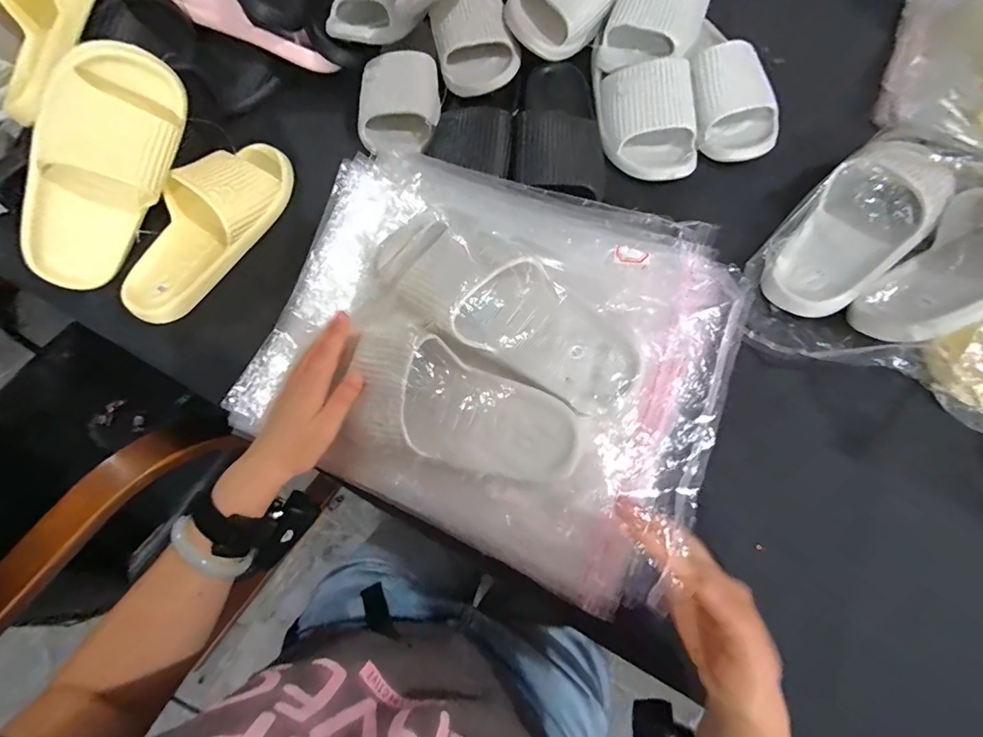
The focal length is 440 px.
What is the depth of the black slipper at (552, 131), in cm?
55.4
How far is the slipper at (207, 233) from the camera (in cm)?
52.6
